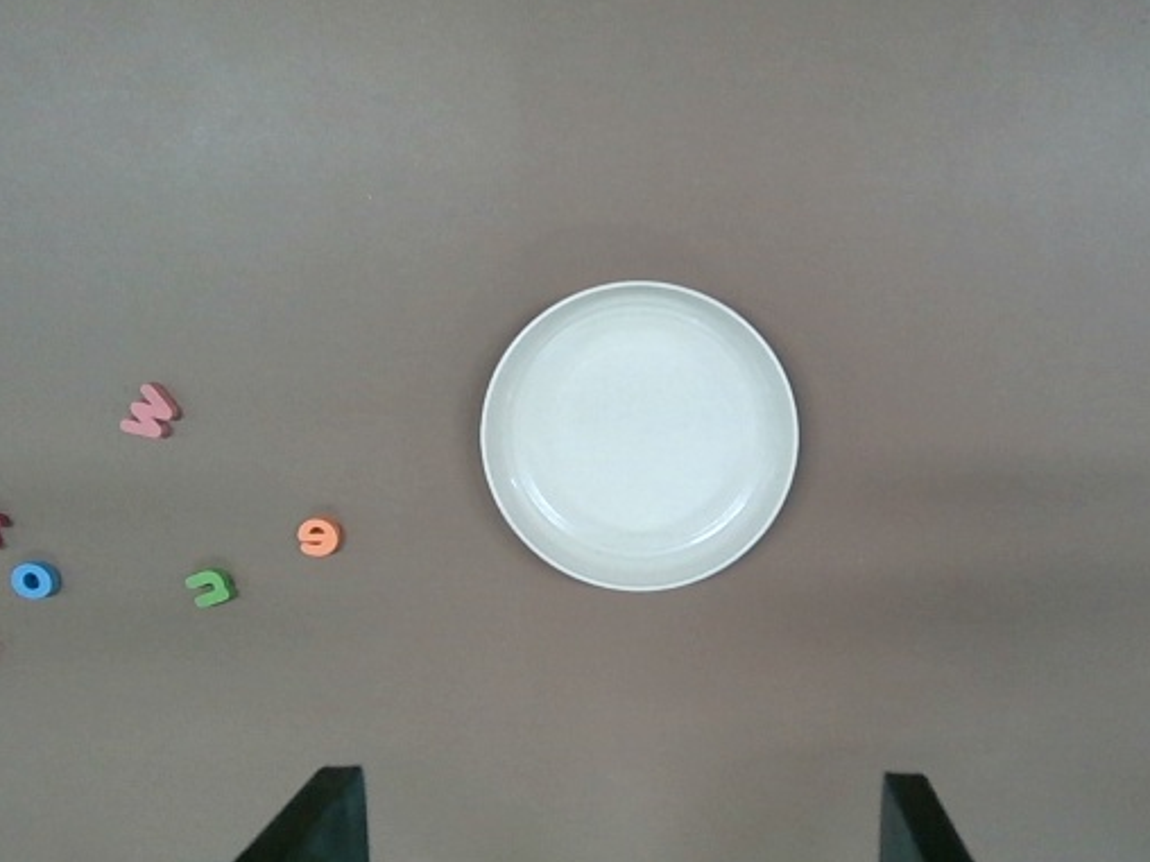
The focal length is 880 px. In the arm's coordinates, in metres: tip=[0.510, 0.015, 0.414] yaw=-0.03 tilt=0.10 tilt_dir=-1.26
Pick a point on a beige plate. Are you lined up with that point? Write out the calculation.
Beige plate: pixel (641, 437)
Where the gripper would land: (643, 430)
Offset right in the image ≈ -0.001 m
Offset up in the image ≈ -0.005 m
Image right, in the arm's axes = (cos(yaw), sin(yaw)) = (cos(-0.03), sin(-0.03)) = (1.000, -0.030)
Image up, in the arm's axes = (-sin(yaw), cos(yaw)) = (0.030, 1.000)
Move = offset right × image right + offset up × image up = -0.001 × (1.000, -0.030) + (-0.005) × (0.030, 1.000) = (-0.001, -0.005) m
New position = tip + move = (0.510, 0.015) + (-0.001, -0.005) = (0.509, 0.010) m
Length of the move = √((-0.001)² + (-0.005)²) = 0.005 m
Lined up (within 0.02 m)? 0.005 < 0.02, so yes
